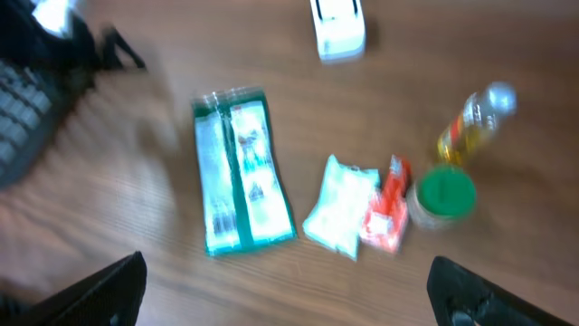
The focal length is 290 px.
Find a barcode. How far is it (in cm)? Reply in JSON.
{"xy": [223, 220], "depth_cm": 46.2}
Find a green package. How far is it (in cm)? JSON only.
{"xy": [246, 206], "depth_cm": 46.6}
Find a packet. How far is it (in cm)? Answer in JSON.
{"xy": [384, 222], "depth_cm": 43.6}
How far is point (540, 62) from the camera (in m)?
0.526
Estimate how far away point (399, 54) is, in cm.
56.7
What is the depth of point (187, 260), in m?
0.454
